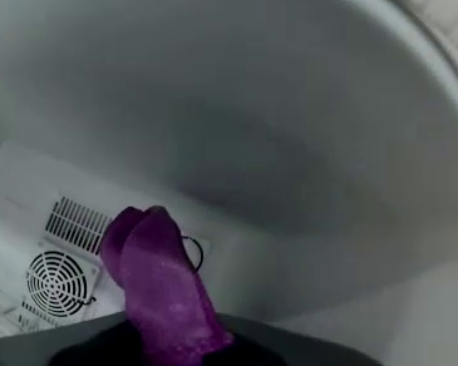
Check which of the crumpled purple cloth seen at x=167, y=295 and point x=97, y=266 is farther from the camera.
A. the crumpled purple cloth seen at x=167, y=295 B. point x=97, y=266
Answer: B. point x=97, y=266
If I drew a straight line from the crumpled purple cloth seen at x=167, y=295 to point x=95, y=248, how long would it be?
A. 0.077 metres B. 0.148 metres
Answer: B. 0.148 metres
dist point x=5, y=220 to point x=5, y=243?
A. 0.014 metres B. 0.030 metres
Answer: B. 0.030 metres
